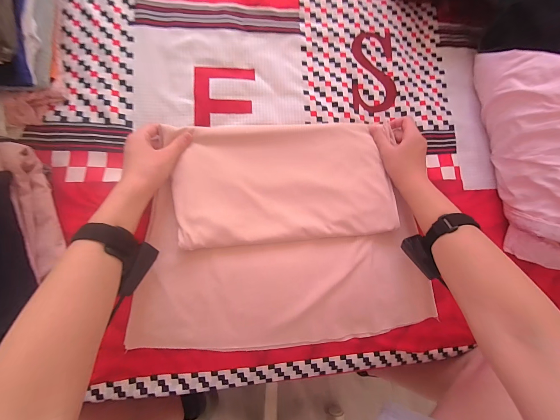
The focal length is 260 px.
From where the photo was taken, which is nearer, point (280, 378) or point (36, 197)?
point (36, 197)

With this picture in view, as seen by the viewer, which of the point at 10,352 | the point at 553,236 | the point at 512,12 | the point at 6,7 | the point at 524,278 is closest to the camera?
the point at 10,352

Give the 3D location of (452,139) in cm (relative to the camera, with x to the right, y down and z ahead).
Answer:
(33.9, -13.9, 50.7)

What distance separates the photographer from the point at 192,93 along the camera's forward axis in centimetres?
44.6

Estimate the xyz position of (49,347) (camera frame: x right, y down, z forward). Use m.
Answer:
(-0.198, 0.118, 0.221)

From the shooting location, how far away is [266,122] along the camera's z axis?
1.503ft

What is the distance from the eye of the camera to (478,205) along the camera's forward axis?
47.3 cm

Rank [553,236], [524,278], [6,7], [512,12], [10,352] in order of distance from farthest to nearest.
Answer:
1. [512,12]
2. [553,236]
3. [6,7]
4. [524,278]
5. [10,352]

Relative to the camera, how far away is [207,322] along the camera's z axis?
0.41 meters

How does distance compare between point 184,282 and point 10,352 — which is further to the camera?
point 184,282

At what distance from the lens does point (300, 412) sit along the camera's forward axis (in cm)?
80.8

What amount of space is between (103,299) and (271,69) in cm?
44.1

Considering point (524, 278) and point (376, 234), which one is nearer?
point (524, 278)

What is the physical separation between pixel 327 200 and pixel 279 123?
0.16 m

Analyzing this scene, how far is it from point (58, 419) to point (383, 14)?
2.439 ft

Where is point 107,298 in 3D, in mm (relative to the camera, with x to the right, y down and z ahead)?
(-184, 95, 275)

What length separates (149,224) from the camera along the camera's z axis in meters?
0.40

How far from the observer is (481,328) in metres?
0.28

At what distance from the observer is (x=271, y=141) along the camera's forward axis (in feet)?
1.43

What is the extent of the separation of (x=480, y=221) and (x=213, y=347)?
1.697 feet

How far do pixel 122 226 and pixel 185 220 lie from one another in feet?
0.32

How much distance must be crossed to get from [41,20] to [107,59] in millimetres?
90

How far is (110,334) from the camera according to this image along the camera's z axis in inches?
15.40
